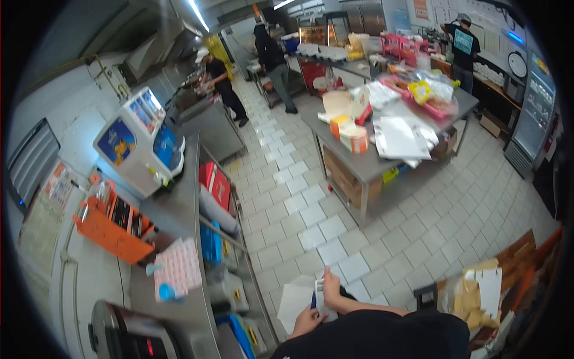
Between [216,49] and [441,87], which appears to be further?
[216,49]

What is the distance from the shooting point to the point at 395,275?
1.02 metres

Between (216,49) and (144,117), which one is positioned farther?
(216,49)

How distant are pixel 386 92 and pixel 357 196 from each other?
2.618ft

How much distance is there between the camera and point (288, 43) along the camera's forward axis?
2.35 meters

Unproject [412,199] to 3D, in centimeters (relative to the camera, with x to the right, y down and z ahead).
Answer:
(106.2, 17.1, 131.1)

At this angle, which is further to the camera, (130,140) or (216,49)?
(216,49)

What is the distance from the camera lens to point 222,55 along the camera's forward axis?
17.374 ft

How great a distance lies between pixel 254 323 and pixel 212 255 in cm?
56.4

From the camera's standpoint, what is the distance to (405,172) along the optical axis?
1.36m

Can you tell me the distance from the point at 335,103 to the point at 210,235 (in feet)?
4.06

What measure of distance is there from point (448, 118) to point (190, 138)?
209.3 centimetres

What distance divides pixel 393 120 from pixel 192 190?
1.38 meters

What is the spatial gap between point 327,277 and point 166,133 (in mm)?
1552

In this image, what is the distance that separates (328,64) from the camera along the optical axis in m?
1.83

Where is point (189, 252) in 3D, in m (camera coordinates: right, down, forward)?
(-0.466, 0.344, 0.721)

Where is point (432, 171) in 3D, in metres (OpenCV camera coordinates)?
(1.348, -0.071, 1.329)

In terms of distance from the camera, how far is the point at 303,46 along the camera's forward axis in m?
2.12

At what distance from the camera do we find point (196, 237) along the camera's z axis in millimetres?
787

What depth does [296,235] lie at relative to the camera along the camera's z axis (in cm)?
153.8

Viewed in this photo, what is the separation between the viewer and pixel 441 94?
77.7cm
